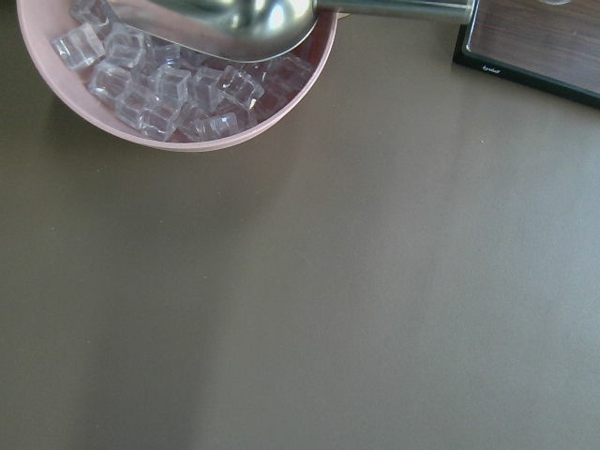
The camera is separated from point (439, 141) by 39 cm.
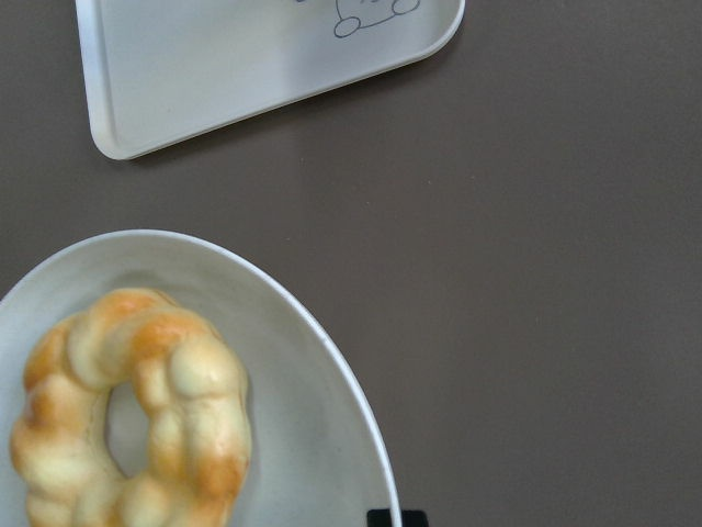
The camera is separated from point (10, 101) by 47 cm.
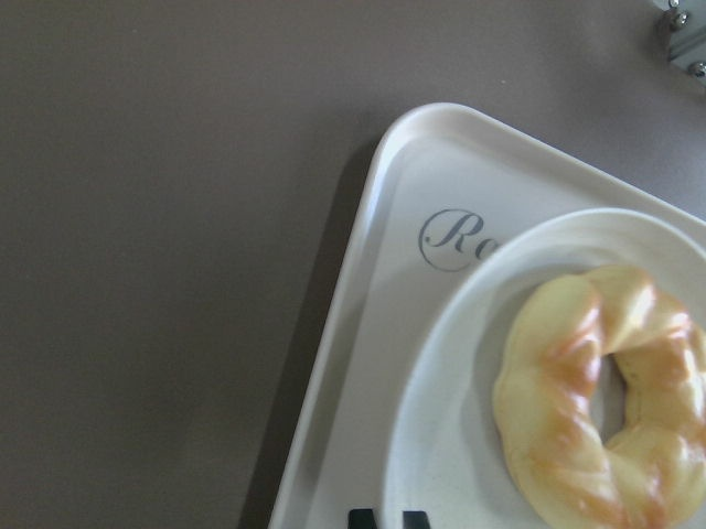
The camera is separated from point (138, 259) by 17 cm.
